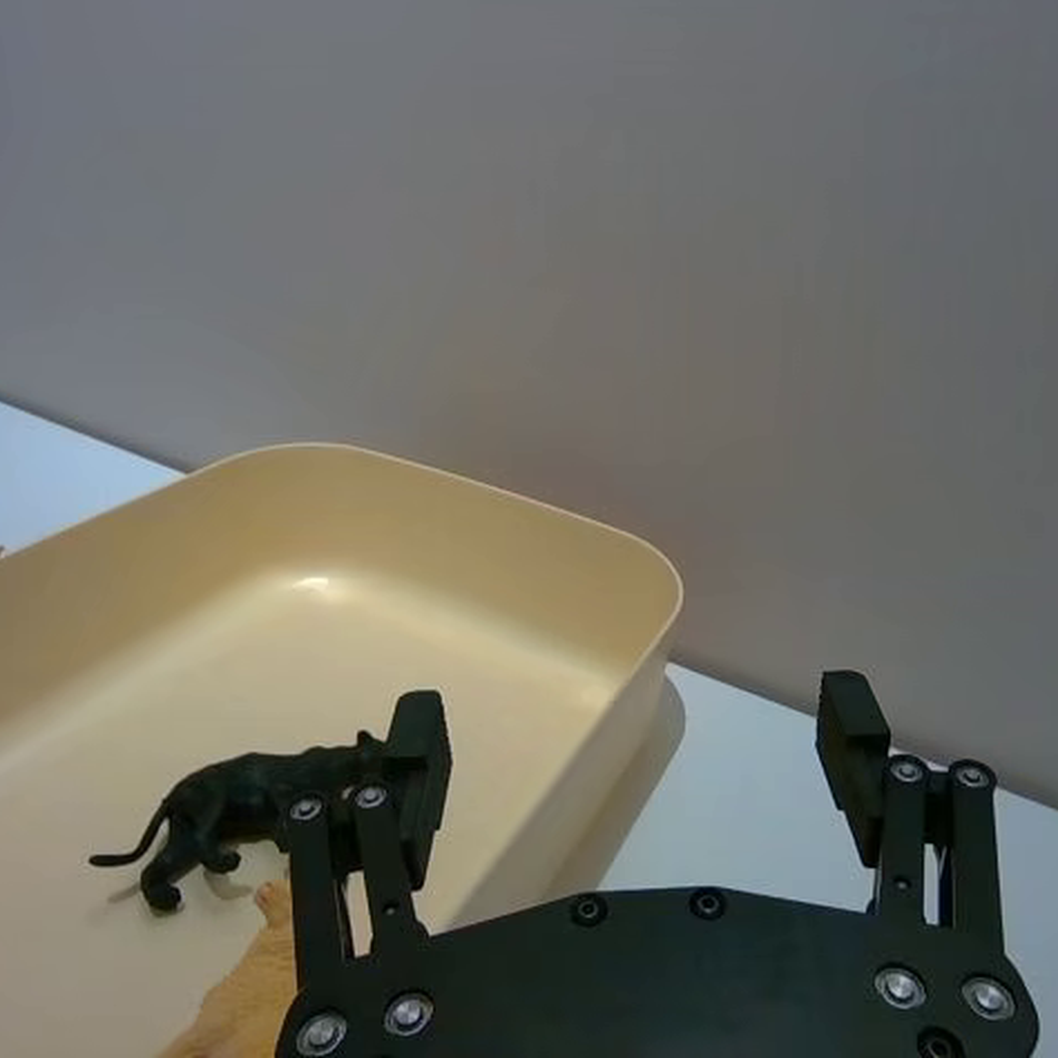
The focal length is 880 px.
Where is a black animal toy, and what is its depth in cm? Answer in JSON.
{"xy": [235, 800], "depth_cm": 33.9}
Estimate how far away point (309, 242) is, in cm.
46.1
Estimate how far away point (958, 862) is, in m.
0.136
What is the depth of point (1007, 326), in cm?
33.9
